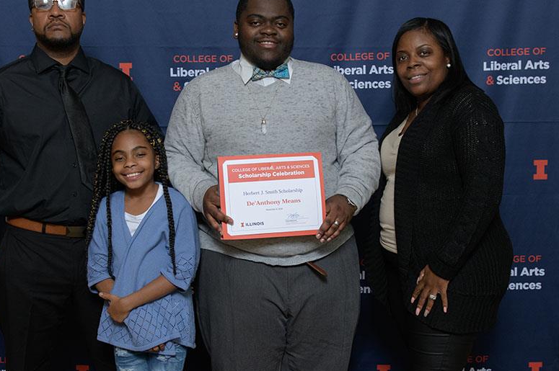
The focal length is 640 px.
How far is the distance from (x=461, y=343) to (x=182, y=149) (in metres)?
1.06

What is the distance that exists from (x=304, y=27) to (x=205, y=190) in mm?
1102

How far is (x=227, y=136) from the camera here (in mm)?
1974

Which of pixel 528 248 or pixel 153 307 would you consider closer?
pixel 153 307

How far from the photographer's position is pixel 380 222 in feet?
7.14

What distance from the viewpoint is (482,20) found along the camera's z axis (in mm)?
2721

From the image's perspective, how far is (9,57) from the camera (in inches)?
107

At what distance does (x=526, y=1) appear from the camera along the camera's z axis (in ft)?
8.87

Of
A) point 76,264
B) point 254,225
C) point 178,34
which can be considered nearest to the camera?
point 254,225

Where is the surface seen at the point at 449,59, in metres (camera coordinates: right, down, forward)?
(0.53, -0.39, 2.03)

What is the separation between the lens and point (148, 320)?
201 centimetres

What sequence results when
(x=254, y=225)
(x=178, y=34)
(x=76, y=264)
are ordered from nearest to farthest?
(x=254, y=225)
(x=76, y=264)
(x=178, y=34)

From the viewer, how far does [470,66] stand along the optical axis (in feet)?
8.99

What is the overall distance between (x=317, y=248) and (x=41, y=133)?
1.02 meters

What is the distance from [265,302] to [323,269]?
21 centimetres

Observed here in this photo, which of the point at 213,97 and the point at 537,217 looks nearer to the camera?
the point at 213,97

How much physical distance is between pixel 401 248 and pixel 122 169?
0.91 meters

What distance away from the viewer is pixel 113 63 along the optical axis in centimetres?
275

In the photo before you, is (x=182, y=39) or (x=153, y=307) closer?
(x=153, y=307)

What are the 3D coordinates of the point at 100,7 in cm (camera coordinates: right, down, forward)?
(-76, -76, 272)

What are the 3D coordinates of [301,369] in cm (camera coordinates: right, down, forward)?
(7, 59, 206)

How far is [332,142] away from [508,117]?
1.08m

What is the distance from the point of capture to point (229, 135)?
77.6 inches
